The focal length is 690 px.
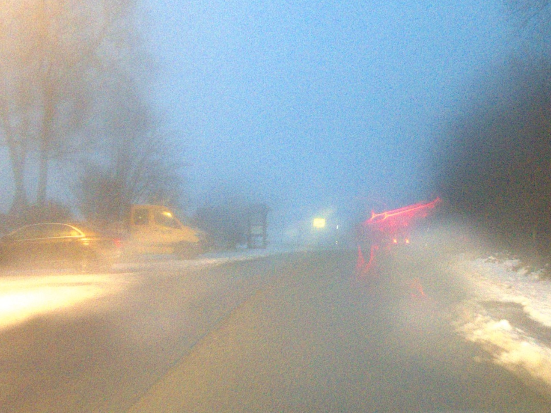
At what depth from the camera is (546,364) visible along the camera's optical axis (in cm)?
679

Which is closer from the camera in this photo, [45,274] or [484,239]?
[45,274]

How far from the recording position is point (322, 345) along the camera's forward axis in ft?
28.2

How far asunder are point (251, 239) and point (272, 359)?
37.8m

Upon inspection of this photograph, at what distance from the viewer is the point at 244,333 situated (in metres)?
9.42

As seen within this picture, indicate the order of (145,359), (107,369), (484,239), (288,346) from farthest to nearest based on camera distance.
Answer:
(484,239) > (288,346) > (145,359) > (107,369)

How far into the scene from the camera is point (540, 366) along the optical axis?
691 centimetres

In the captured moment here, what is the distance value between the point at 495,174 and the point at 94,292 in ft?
29.0

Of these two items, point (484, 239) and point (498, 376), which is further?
point (484, 239)

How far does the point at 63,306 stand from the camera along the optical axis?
12.0 meters

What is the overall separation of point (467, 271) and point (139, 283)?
9212mm

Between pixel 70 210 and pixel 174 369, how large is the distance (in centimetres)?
2279

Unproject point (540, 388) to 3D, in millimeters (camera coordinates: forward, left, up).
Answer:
(6313, -2485, -1628)

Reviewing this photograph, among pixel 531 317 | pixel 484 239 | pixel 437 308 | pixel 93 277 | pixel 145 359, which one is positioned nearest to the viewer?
pixel 145 359

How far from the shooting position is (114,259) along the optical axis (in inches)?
786

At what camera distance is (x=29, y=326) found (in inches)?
403

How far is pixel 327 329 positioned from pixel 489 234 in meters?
22.0

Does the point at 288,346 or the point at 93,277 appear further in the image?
the point at 93,277

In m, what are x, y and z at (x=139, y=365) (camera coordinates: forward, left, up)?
(7.32, 1.41, -1.58)

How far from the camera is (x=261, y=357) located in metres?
7.73

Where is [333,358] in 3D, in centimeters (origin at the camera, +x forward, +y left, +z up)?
(790, -67, -166)

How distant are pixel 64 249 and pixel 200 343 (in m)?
12.4

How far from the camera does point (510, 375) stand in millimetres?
7050
